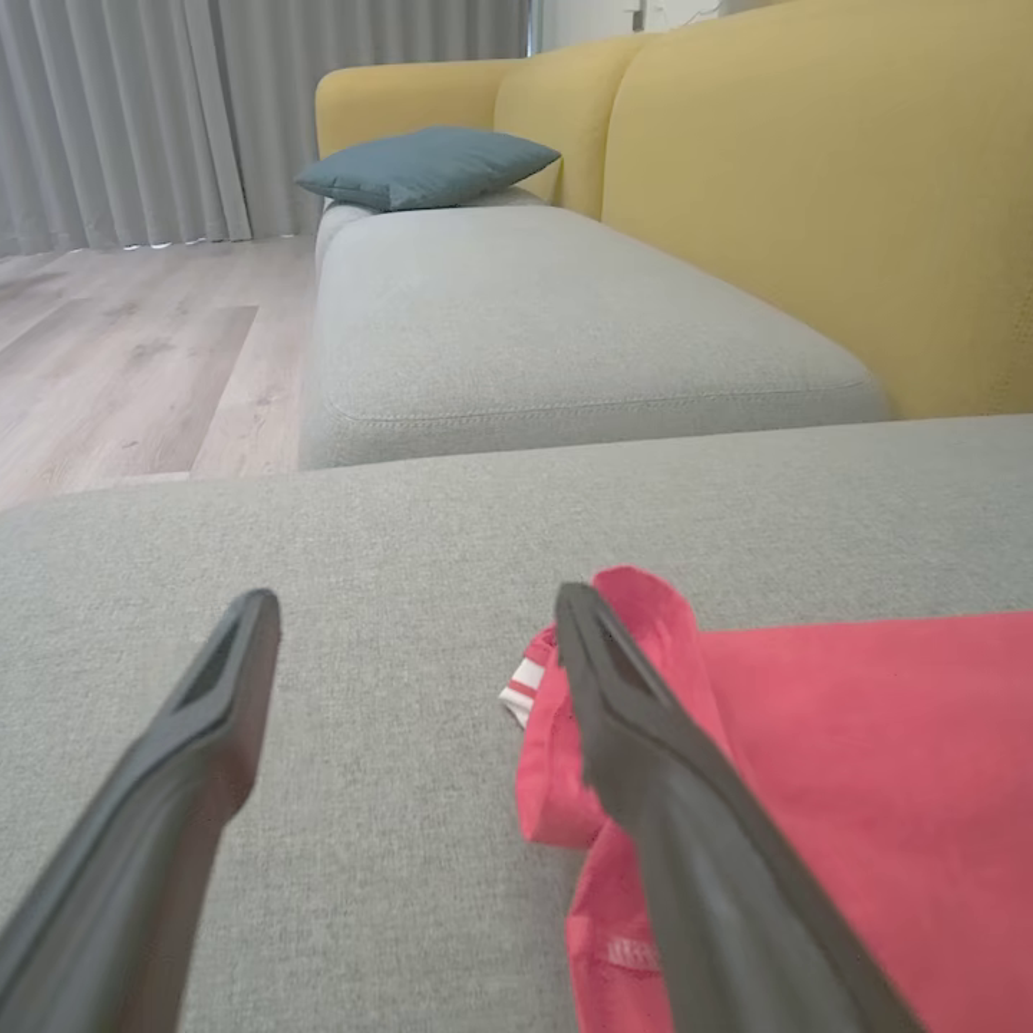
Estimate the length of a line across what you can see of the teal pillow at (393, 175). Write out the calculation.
Real size ~ 56.1 cm
Edges: (313, 192), (542, 146)
Size in the image = sqrt((542 - 313)**2 + (192 - 146)**2) = 234 px
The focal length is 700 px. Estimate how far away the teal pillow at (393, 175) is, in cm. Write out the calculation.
Depth = focal length * real size / size in the image = 700 * 56.1 / 234 = 167.8 cm
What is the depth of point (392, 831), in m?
0.219
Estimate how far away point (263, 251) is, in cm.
307.3
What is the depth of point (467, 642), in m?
0.286
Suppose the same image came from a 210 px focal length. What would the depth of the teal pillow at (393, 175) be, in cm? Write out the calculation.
Depth = focal length * real size / size in the image = 210 * 56.1 / 234 = 50.3 cm
